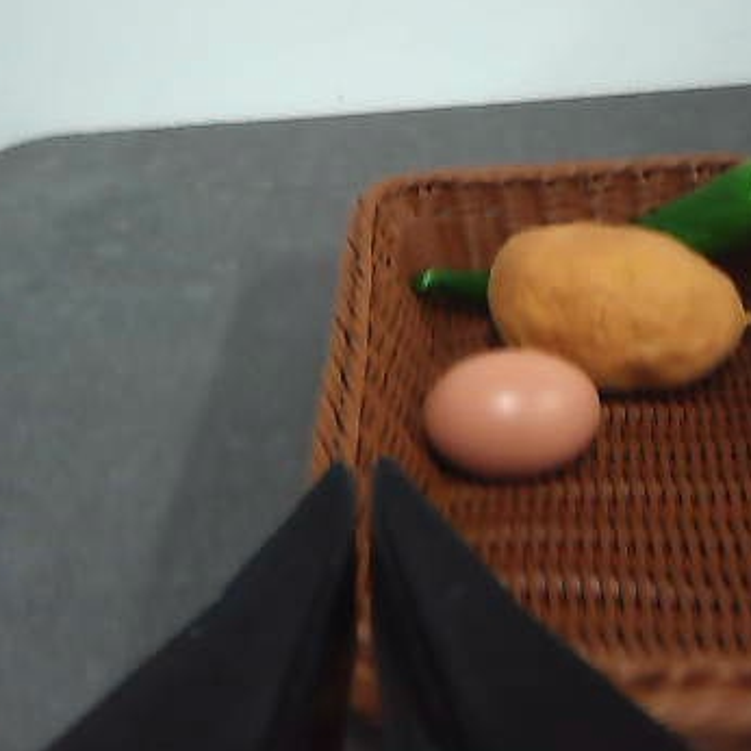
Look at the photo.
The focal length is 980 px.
<question>Sweeping sideways from the photo's centre, which direction gets you to the edge without ever passing the green pepper at pixel <728, 205>, right or left?</question>
<answer>Left.</answer>
<question>In a selfie-style mirrored version of this photo, is the pale egg at pixel <513, 409> on the left side?</question>
<answer>Yes.</answer>
<question>Right or left: which direction should I push the green pepper at pixel <728, 205> to widen its gap from the photo's centre line?</question>
<answer>Right.</answer>
